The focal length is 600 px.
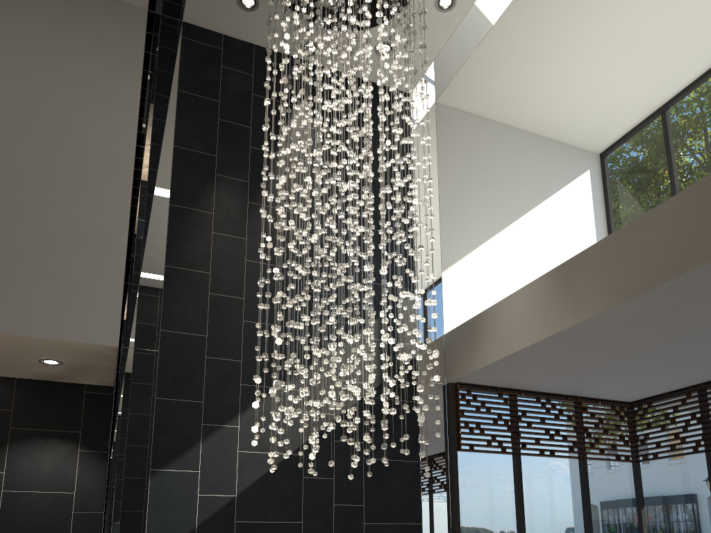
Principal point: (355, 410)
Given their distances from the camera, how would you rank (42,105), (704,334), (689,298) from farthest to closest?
1. (42,105)
2. (704,334)
3. (689,298)

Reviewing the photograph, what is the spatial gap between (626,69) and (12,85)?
563 centimetres

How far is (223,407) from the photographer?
15.9 feet

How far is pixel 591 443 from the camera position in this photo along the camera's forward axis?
243 inches

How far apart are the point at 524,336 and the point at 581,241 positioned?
2850 millimetres

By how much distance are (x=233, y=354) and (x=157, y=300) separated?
29.1 inches

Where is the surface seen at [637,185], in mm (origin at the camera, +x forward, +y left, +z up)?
(6755, -3176, 2535)

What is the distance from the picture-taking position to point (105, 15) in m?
5.14

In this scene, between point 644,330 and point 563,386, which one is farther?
point 563,386

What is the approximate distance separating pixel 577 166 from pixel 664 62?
1372 mm

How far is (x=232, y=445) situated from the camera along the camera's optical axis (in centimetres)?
482

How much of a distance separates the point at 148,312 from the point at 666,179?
5489 mm

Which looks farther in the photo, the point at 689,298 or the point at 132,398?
the point at 132,398

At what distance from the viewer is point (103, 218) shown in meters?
4.78

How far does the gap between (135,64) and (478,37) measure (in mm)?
3127

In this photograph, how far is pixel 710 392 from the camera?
18.5ft

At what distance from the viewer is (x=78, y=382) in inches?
223

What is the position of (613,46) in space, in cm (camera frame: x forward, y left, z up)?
(572, -246, 347)

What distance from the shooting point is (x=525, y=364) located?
16.8ft

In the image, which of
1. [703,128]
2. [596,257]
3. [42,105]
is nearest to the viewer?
[596,257]

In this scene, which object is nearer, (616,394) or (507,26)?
(507,26)

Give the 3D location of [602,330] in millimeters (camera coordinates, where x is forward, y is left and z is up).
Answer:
(4297, -1772, 576)

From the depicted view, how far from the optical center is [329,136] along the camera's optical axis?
16.2ft
